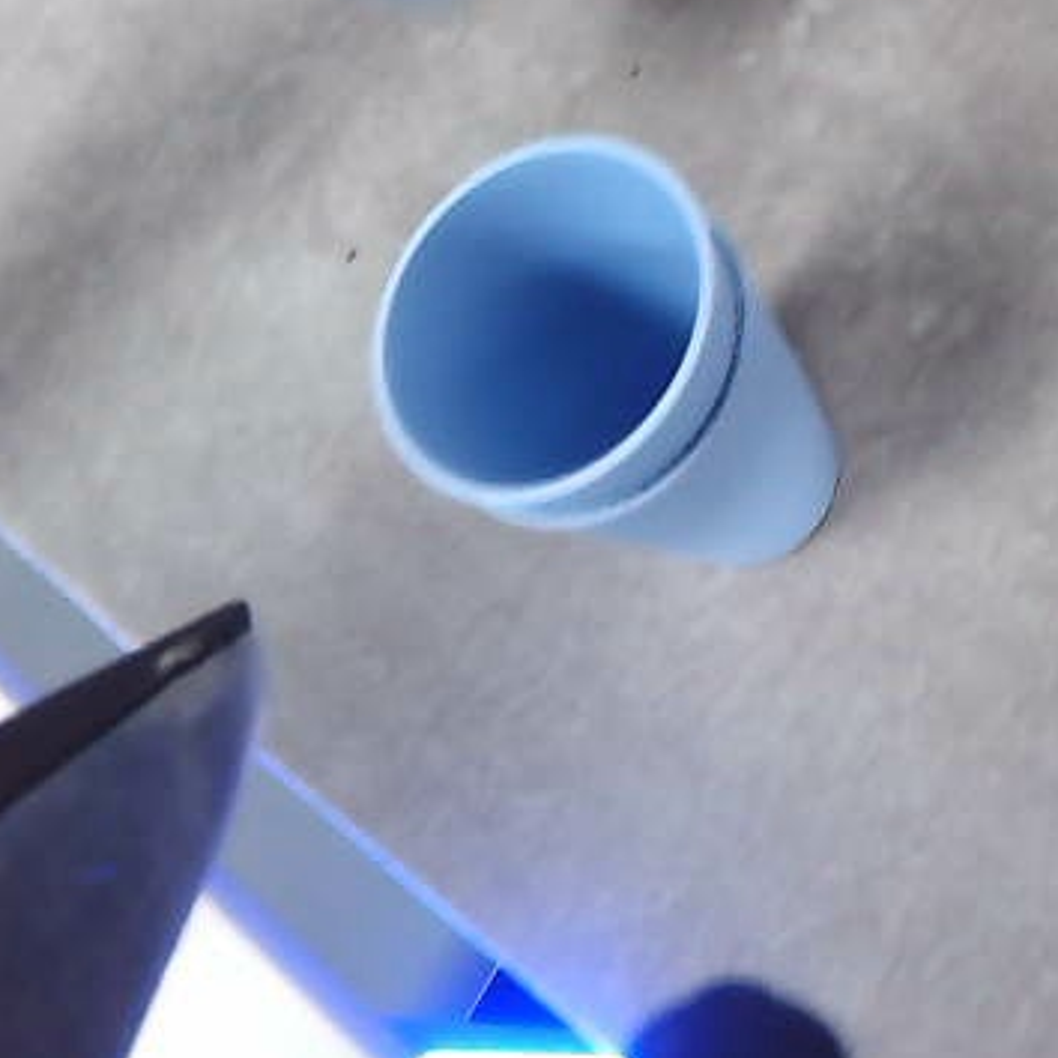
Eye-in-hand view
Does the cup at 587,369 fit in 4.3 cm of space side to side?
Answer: no
